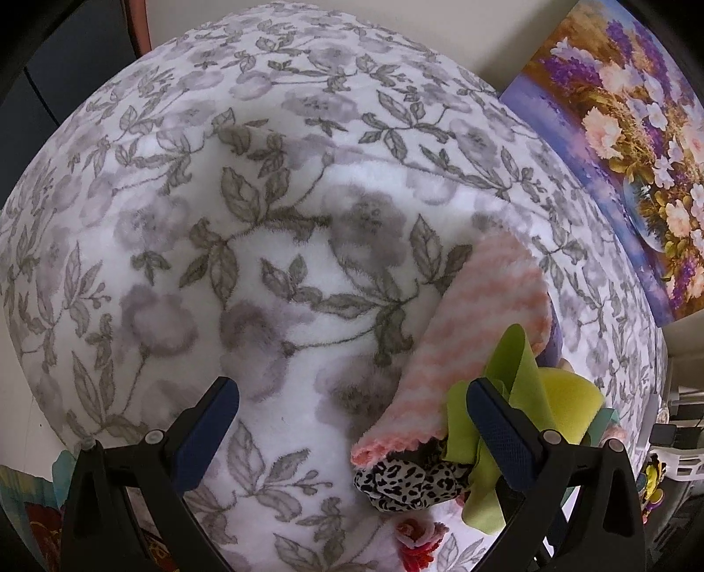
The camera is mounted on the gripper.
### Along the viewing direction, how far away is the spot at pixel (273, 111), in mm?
About 198 mm.

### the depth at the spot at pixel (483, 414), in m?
0.09 m from the camera.

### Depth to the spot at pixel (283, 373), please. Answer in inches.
6 in.

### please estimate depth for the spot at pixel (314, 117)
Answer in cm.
20 cm.

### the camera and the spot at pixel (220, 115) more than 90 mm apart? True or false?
true

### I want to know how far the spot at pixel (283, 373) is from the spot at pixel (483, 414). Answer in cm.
It comes to 12 cm.

